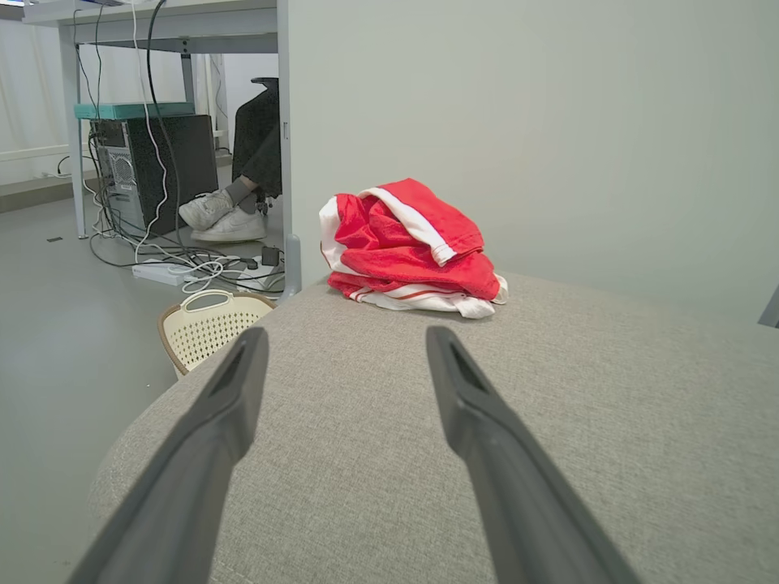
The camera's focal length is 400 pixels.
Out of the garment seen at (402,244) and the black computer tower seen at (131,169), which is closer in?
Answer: the garment
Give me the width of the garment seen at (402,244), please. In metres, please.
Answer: approx. 0.185 m
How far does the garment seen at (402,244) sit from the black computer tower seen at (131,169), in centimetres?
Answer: approx. 149.8 cm
